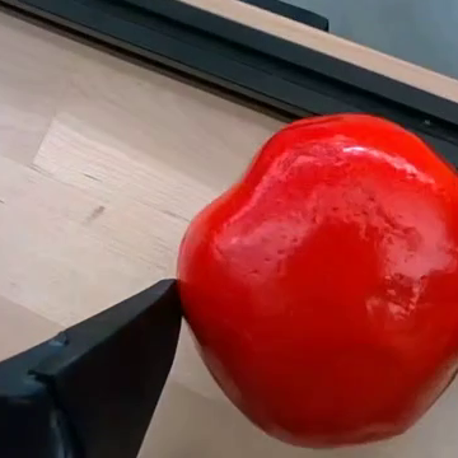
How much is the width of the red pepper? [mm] 73 millimetres
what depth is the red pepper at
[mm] 84 millimetres
